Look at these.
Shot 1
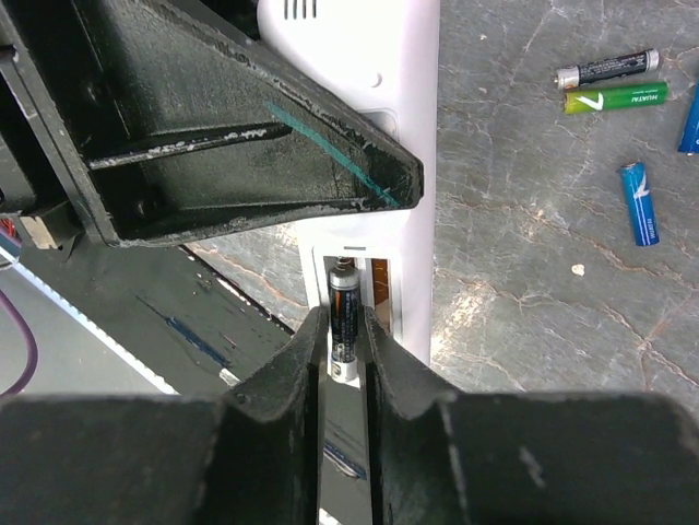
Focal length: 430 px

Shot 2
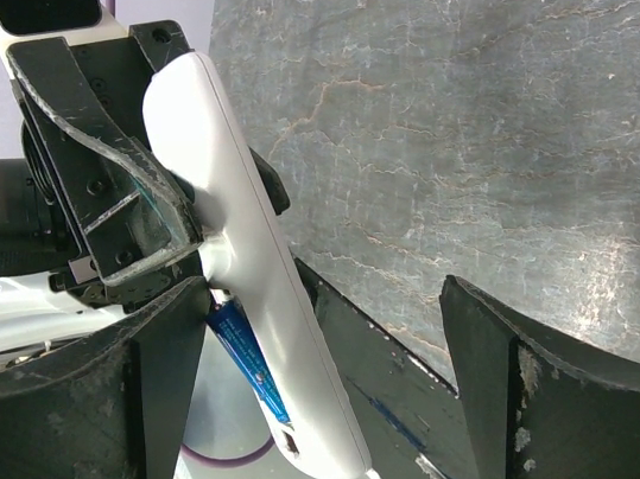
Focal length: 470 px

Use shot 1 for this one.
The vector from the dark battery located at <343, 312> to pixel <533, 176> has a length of 15.2 centimetres.
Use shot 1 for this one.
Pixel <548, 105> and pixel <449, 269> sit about 10.4 centimetres from each other.
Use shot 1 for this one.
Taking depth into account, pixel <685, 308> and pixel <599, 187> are 8.1 centimetres apart.
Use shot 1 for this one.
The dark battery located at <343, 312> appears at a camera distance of 14.1 centimetres.
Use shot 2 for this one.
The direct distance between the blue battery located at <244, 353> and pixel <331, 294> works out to 28.9 centimetres.
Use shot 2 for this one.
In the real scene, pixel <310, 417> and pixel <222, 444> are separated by 57.9 centimetres, point to point.
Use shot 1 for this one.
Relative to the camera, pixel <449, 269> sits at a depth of 26.1 centimetres.
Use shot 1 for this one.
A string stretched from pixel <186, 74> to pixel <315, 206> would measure 4.3 centimetres.
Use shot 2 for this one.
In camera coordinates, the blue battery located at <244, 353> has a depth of 14.5 centimetres.
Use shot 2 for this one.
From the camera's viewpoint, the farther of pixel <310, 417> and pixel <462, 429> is pixel <462, 429>.
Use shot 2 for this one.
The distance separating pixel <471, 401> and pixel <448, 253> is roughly 21.3 centimetres.
